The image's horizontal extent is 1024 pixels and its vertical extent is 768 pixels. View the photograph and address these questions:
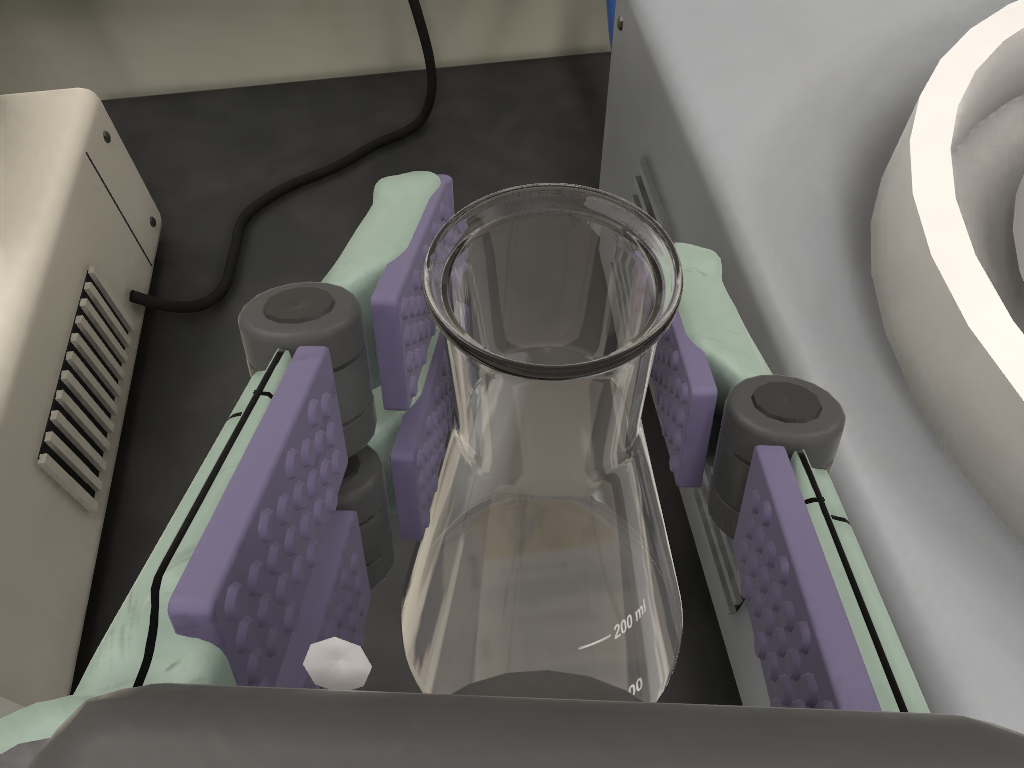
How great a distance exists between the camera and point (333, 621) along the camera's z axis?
0.089 m

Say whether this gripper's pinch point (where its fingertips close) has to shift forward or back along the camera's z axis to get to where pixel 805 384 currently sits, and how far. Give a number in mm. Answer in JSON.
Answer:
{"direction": "back", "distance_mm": 31}

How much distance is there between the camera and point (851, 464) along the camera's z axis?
0.177 meters

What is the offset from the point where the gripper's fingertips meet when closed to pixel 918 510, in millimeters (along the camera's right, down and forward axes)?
(84, 37, 36)

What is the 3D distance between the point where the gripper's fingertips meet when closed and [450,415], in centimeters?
2.8

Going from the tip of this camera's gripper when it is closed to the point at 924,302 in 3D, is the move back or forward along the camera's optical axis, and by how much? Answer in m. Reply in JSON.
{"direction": "forward", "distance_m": 0.046}

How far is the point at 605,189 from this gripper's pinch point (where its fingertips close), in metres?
0.277

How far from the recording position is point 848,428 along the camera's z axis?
0.594 feet

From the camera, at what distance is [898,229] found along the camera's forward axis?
7.62 inches

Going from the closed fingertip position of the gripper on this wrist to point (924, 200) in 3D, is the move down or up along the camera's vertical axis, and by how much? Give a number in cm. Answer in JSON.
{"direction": "up", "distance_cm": 3.6}

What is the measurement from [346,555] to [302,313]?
31mm

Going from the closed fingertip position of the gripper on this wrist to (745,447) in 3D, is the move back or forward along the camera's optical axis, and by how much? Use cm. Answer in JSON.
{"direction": "back", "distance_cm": 3.6}

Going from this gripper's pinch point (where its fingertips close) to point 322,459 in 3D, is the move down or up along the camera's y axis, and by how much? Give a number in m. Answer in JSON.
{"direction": "down", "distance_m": 0.017}

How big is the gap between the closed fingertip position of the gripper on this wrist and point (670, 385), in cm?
2.7

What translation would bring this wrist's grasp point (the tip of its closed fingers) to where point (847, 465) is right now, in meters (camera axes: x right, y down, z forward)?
(0.072, 0.028, 0.045)

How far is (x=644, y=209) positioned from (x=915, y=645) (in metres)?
0.199

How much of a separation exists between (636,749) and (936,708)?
15.9 centimetres

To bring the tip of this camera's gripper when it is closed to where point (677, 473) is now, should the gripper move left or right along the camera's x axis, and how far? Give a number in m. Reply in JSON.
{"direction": "right", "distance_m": 0.018}

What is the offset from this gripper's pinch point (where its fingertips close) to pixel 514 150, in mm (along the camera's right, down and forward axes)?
(-5, -139, 347)

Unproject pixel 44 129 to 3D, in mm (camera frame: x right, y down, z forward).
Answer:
(-209, -114, 338)
